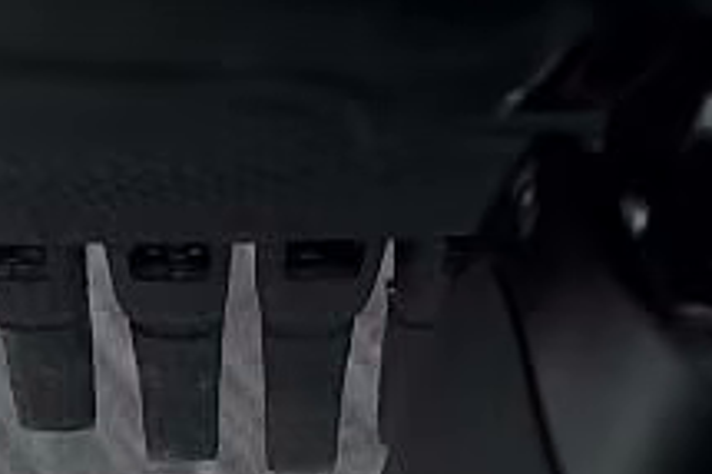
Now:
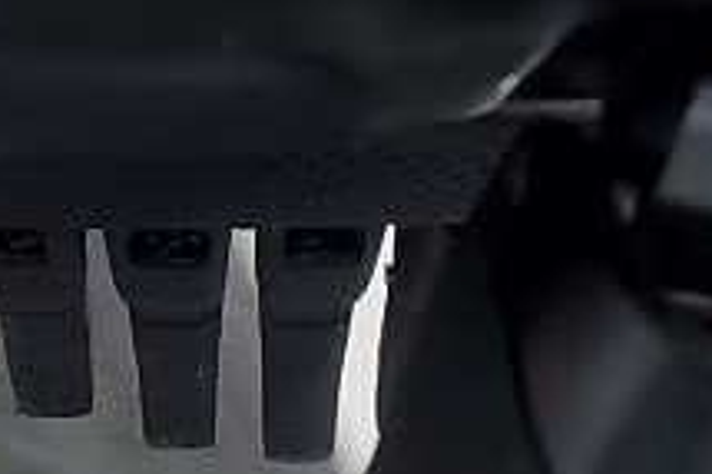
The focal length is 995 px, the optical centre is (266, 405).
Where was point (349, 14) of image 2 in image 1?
on the gripper
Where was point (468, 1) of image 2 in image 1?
on the gripper
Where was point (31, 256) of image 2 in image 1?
on the gripper
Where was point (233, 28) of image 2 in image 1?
on the gripper
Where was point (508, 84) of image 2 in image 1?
on the gripper
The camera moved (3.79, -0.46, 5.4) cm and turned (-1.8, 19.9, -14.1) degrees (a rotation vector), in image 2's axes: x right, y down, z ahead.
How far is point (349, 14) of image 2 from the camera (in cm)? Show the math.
In image 1: it moves with the camera, so can't triangulate
Depth by eye ~ 5.5 cm
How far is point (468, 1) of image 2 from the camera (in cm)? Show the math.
In image 1: it moves with the camera, so can't triangulate
Depth by eye ~ 5.4 cm
